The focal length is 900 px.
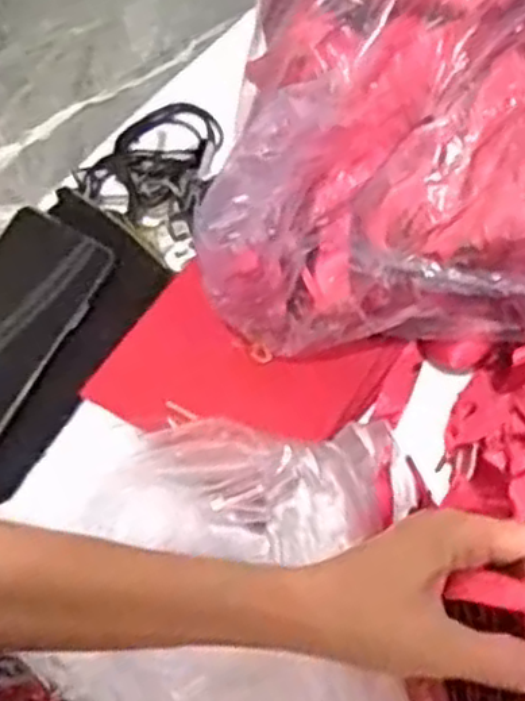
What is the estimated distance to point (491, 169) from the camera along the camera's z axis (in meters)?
0.453

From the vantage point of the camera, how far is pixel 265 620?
0.382 m

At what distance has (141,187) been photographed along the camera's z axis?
2.106 ft

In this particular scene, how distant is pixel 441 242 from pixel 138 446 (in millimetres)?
210

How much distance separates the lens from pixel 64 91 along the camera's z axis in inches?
66.02

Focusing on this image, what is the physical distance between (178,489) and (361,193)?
19.4 cm

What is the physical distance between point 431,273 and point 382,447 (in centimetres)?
13.5

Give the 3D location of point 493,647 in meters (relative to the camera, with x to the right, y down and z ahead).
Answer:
(0.096, 0.124, 0.367)

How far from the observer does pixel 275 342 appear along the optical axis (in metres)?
0.531

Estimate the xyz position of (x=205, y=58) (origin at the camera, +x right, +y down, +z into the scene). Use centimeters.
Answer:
(-4.0, -21.6, 68.0)

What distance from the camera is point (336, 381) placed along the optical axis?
55.5 cm

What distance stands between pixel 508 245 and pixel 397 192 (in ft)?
0.241

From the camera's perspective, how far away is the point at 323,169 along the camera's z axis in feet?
1.582

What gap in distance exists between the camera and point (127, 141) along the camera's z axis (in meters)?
0.659

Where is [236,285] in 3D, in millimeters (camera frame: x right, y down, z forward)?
(-13, -37, 514)

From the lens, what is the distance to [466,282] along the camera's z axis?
451 mm

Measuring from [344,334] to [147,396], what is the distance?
0.423 ft

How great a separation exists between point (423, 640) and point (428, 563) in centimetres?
3.2
